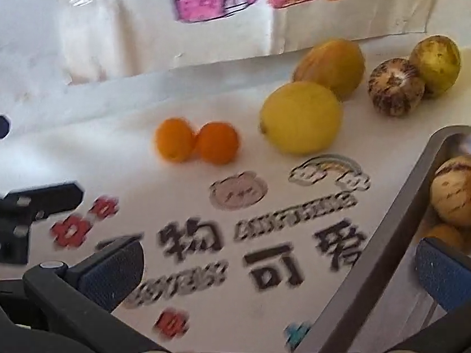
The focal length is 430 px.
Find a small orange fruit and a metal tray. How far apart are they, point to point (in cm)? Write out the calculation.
Small orange fruit: pixel (216, 140), depth ≈ 31.4 cm
Metal tray: pixel (379, 306), depth ≈ 22.9 cm
Gap across the image ≈ 14.3 cm
Depth gap = 31.4 − 22.9 = 8.5 cm
Straight-line distance = √(gap across the image² + depth gap²) = √(14.3² + 8.5²) = 16.6 cm
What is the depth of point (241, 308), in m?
0.230
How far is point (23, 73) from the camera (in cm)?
32.3
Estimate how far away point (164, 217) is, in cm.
28.3
